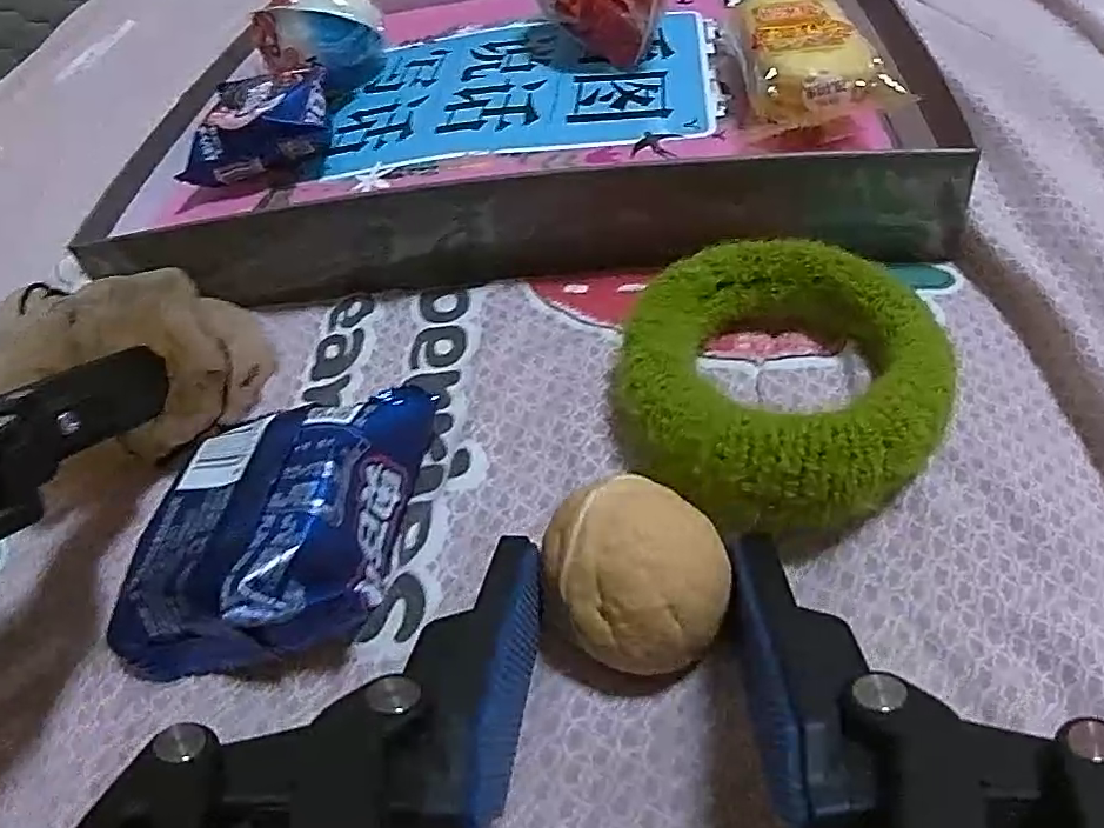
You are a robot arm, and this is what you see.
Width-wise, the small tan ball comes in at 0.027m.
Between the yellow snack pack and the small tan ball, the one closer to the camera is the small tan ball.
